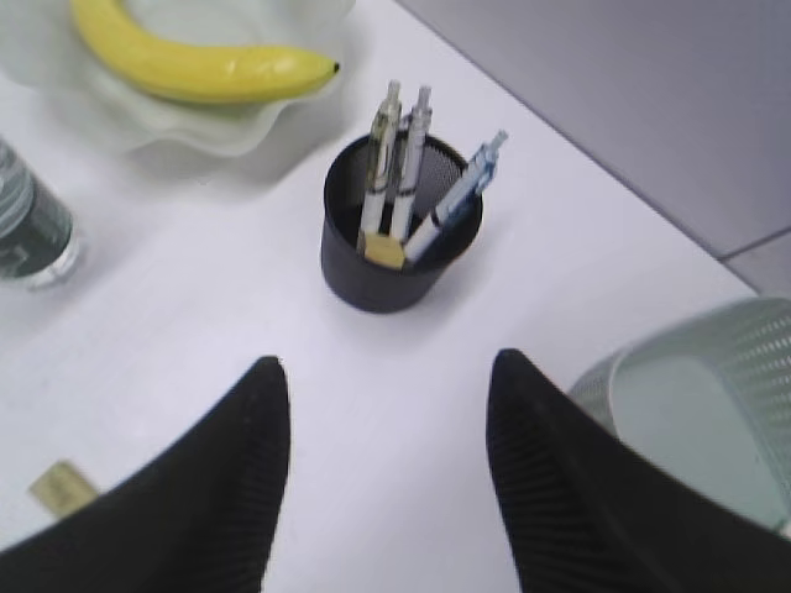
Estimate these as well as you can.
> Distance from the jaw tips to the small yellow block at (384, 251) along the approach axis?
That'd be 8.6 inches.
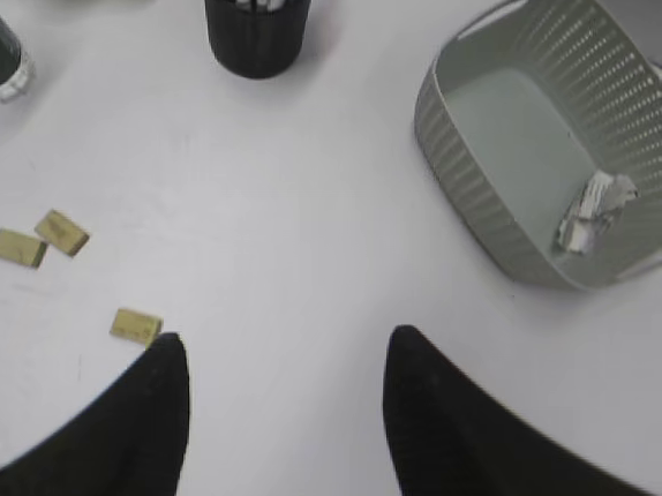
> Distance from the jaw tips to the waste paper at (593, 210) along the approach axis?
That'd be 12.6 inches.
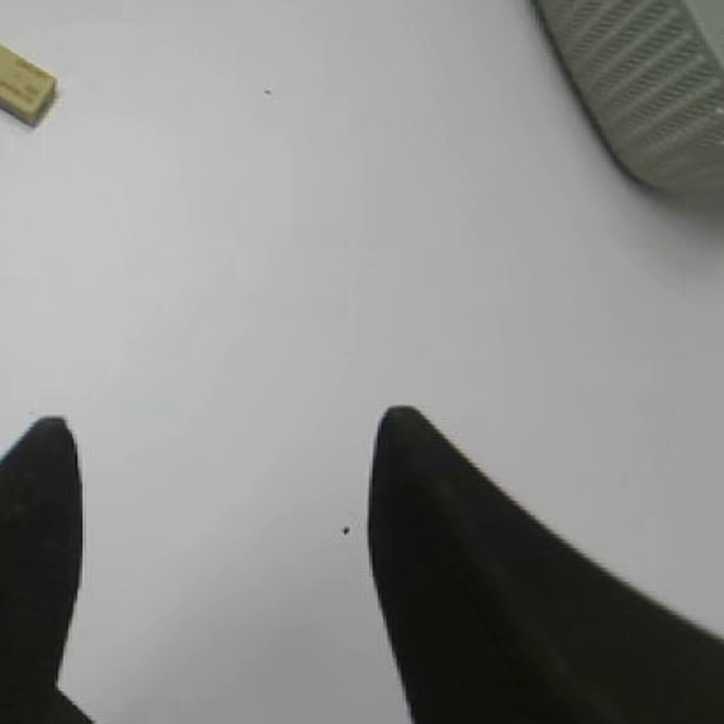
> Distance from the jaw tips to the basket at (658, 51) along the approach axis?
That'd be 10.9 inches.
